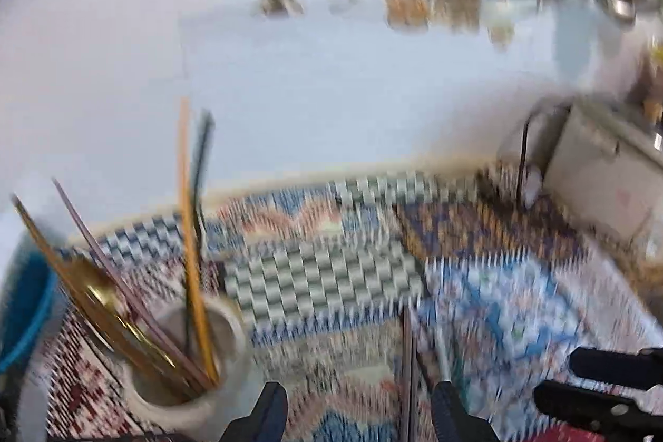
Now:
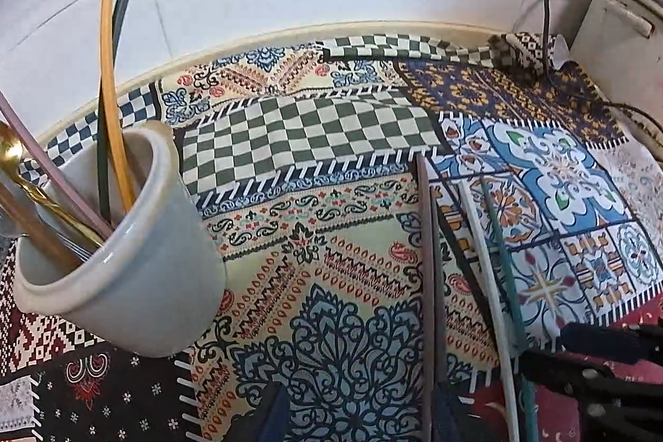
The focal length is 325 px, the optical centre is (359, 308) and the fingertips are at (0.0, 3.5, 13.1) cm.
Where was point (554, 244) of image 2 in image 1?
[505, 372]
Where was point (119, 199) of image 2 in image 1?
[198, 349]
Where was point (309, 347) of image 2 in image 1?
out of view
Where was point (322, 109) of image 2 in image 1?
[335, 260]
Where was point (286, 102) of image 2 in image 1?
[306, 249]
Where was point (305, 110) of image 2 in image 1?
[321, 261]
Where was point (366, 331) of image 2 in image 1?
[362, 439]
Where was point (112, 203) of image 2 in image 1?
[192, 348]
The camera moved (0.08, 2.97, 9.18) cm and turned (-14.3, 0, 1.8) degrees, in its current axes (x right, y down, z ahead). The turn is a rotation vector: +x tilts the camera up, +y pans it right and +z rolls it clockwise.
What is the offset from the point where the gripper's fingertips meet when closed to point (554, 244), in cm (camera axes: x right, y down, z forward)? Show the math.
In image 1: (505, 372)
Lens distortion: too large to triangulate
Depth ≈ 19.8 cm
Right of the camera ≈ 13.9 cm
Down from the camera ≈ -4.5 cm
From the fingertips = (right, down, depth) - fingertips = (13.9, -4.5, 19.8) - (0.0, 3.5, 13.1) = (13.9, -8.0, 6.7) cm
Would closing now pinch that exact spot? no
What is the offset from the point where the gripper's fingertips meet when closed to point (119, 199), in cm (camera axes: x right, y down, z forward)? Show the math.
In image 1: (198, 349)
Lens distortion: too large to triangulate
Depth ≈ 11.5 cm
Right of the camera ≈ -11.3 cm
Down from the camera ≈ -5.1 cm
From the fingertips = (right, down, depth) - fingertips = (-11.3, -5.1, 11.5) - (0.0, 3.5, 13.1) = (-11.3, -8.6, -1.6) cm
Would closing now pinch that exact spot? no
